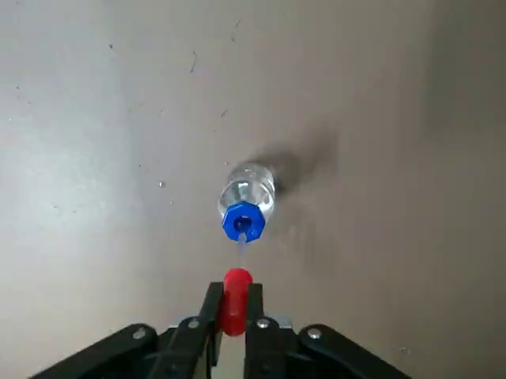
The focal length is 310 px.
To aim directly at the blue collar @ <242, 223>, the end effector must shift, in its own camera frame, up.
Looking down the gripper's axis, the fingertips are behind the blue collar @ <242, 223> by 11 centimetres.
The picture puts the red dropper @ <235, 300> at a depth of 14 centimetres.
